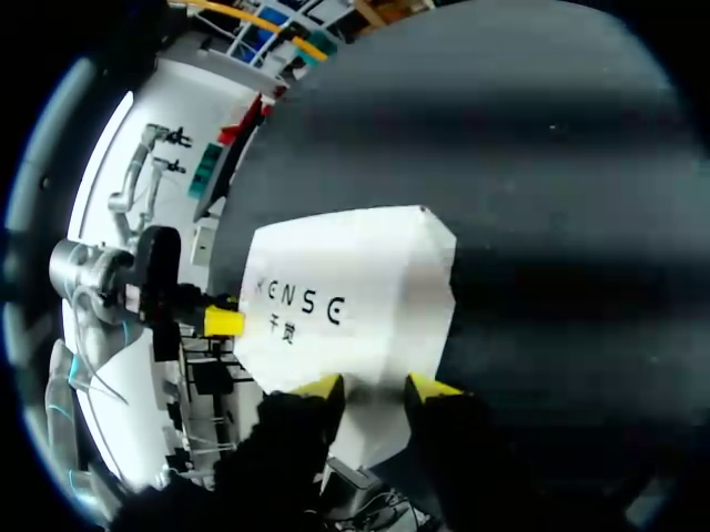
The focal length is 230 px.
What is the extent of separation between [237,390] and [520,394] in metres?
3.00

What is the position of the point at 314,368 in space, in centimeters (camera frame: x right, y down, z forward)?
(-3.4, 5.1, 13.2)

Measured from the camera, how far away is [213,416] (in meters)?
2.69

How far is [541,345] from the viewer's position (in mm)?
92

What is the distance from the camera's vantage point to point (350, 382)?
113 millimetres

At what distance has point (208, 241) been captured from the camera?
7.071ft

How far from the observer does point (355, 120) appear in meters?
0.22

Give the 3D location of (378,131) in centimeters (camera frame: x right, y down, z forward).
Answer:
(0.8, -15.1, 19.3)

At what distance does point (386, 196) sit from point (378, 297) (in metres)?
0.10

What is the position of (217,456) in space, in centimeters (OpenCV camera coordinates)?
(-257.2, 287.9, 244.2)

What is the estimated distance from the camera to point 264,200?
1.126 ft

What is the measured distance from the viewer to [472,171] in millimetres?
130

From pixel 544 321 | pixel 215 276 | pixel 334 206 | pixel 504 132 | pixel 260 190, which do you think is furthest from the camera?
pixel 215 276

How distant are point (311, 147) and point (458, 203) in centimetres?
24.2

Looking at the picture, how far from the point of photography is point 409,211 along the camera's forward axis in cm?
10.8

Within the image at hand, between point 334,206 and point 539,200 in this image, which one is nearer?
point 539,200

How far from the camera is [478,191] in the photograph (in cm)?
12.6

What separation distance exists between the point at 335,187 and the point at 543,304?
0.672 ft

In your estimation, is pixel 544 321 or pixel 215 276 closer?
pixel 544 321

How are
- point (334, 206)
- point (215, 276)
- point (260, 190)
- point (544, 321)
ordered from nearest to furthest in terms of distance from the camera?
1. point (544, 321)
2. point (334, 206)
3. point (260, 190)
4. point (215, 276)

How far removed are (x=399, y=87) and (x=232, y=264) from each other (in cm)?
41.5

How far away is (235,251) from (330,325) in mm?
374

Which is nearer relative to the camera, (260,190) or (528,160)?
(528,160)
